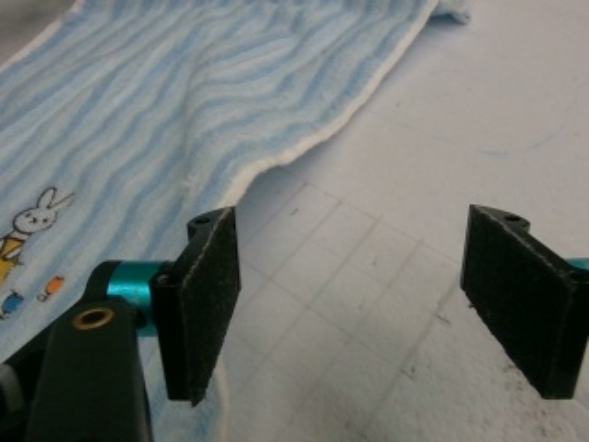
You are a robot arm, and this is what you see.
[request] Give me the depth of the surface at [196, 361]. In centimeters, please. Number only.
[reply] 7.5
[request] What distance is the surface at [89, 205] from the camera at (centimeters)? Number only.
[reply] 19.1
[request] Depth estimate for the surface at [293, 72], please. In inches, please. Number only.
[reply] 9.1
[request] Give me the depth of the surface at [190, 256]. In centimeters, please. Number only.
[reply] 8.1
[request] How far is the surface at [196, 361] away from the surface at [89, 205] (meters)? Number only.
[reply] 0.144
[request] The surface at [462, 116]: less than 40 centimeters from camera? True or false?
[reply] true
